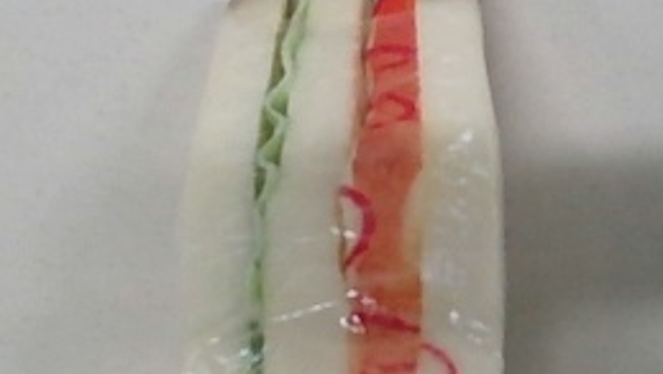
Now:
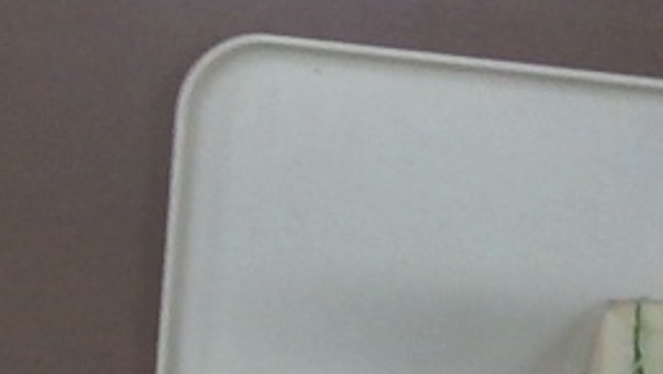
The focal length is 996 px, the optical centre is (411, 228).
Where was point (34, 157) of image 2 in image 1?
out of view
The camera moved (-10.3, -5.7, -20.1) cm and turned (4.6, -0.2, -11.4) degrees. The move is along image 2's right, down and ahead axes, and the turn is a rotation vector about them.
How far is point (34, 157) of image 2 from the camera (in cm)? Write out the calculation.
Same point in image 1: out of view, so can't triangulate
Depth by eye ≈ 40.7 cm
